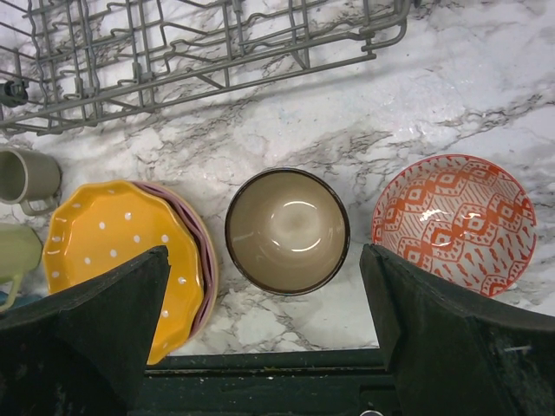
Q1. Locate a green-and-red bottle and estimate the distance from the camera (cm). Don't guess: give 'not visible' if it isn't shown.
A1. not visible

Q2. how far apart the yellowish mug @ 12,256 and point 205,87
I need it in cm. No need to be exact. Don't guess: give 'not visible' if it isn't shown.
A2. A straight line from the yellowish mug @ 12,256 to point 205,87 would be 32 centimetres long.

Q3. What distance separates the brown bowl @ 288,230 from the camera in cm? No need to be exact. Don't guess: give 'not visible' if it isn't shown.
A3. Looking through the camera, the brown bowl @ 288,230 is about 36 centimetres away.

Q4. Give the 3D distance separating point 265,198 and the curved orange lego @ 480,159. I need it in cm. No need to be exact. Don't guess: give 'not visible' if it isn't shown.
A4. not visible

Q5. Does point 276,151 lie beyond 70 centimetres of the camera? Answer yes or no.
A5. no

Q6. Do you see a pink plate anywhere? Answer yes or no.
A6. yes

Q7. Quick sanity check: point 246,377 more than 100 centimetres out from the camera? Answer yes or no.
A7. no

